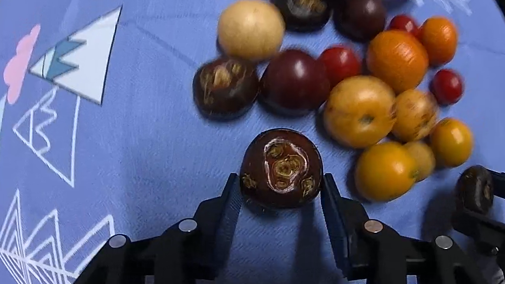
Answer true or false: the dark brown round fruit at x=305, y=11 is to the right of the big yellow fruit at x=386, y=171. Format: JSON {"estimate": "false"}
In standard pixel coordinates, does the dark brown round fruit at x=305, y=11 have a smaller x-coordinate than the big yellow fruit at x=386, y=171? Format: JSON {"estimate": "yes"}
